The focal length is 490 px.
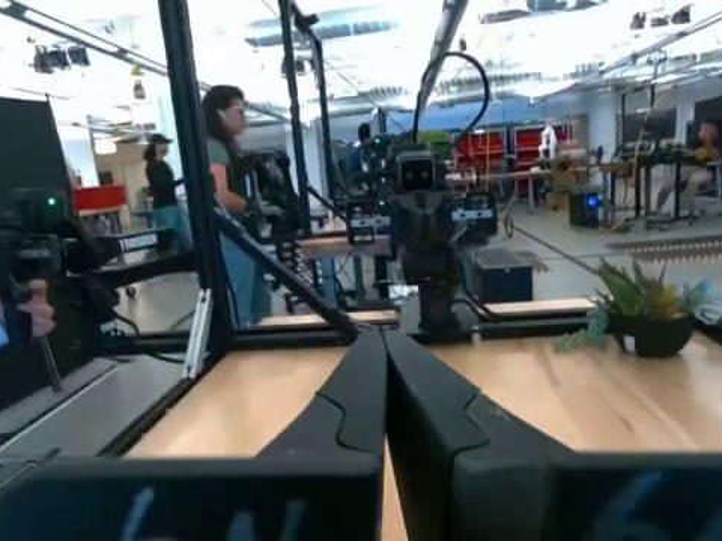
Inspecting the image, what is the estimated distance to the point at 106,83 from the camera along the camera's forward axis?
4284mm

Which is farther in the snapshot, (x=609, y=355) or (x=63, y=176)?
(x=63, y=176)

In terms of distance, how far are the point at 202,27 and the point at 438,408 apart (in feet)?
16.24

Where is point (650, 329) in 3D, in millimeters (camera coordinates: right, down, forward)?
(361, 74, 619)

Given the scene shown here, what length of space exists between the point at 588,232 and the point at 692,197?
115.2 centimetres

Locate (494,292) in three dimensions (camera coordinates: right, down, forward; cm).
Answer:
(64.8, 10.6, 241.3)

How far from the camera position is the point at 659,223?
17.352 feet

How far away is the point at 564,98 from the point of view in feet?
17.01

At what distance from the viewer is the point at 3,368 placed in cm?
261.5

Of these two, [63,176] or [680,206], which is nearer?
[63,176]

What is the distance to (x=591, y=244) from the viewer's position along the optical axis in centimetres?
488.0

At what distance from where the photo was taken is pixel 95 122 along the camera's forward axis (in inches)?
168.89

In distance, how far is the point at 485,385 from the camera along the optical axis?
60.6 centimetres

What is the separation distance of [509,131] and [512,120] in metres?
0.17

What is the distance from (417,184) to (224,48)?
4.42 m

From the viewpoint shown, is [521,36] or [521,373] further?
[521,36]

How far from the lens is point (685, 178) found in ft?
17.12
